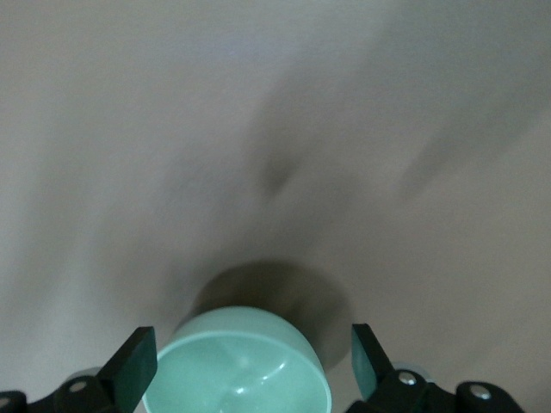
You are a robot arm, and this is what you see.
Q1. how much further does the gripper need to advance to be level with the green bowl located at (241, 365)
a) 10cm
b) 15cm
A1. a)

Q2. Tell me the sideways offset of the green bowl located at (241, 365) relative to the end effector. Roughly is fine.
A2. 2cm left

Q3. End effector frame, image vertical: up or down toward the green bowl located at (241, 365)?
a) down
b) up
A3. a)

